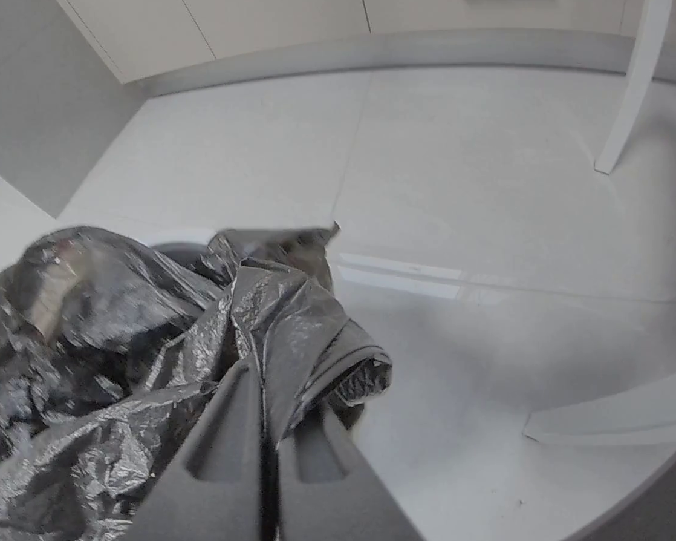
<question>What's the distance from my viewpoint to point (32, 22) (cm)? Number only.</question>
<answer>37.9</answer>
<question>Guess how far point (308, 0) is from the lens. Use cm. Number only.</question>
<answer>43.3</answer>
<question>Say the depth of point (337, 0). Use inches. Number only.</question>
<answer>16.8</answer>
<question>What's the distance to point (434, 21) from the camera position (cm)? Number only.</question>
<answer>43.6</answer>
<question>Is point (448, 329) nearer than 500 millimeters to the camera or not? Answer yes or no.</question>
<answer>yes</answer>
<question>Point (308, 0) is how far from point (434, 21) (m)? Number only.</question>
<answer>0.231</answer>
